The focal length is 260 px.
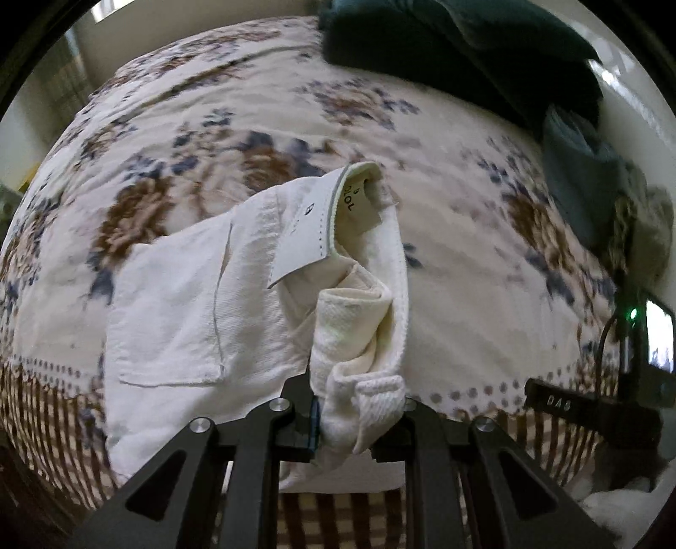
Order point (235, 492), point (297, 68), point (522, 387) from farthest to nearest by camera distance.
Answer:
point (297, 68) > point (522, 387) > point (235, 492)

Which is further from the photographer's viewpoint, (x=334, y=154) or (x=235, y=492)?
(x=334, y=154)

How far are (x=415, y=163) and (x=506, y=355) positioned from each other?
23.1 cm

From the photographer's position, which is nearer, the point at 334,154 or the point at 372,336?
the point at 372,336

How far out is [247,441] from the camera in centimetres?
6.0

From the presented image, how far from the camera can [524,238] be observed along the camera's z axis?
250 millimetres

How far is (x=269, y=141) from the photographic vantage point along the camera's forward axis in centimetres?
28.1

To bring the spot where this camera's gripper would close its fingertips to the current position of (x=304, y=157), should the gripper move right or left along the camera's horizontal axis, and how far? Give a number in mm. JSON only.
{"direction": "left", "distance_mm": 42}

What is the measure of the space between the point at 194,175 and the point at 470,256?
0.313 metres

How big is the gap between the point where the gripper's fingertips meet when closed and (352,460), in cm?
8.8

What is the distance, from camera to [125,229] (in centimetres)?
21.6

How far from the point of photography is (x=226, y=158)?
0.865ft

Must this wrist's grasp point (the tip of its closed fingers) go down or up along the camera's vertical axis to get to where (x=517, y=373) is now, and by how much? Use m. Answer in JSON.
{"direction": "down", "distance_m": 0.044}

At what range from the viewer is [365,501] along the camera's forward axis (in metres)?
0.142

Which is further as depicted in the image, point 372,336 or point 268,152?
point 268,152

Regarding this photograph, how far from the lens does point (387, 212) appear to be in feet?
0.354

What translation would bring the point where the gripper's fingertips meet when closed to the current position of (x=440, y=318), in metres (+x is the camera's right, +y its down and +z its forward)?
(0.079, -0.008, 0.066)

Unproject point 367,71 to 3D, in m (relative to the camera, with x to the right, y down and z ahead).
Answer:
(0.055, -0.450, 0.407)

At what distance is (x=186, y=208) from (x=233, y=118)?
18.8 cm

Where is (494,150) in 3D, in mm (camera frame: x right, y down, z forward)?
(250, -220, 326)

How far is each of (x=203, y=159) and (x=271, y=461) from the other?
0.328m

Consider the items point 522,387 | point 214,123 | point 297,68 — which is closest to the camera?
point 522,387

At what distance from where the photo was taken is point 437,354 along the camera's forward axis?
0.610ft

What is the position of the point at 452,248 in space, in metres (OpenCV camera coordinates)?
(0.104, -0.034, 0.226)

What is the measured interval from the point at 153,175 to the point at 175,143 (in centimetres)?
6.8

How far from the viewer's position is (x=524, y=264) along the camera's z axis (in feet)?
0.745

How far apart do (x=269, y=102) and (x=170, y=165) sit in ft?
0.617
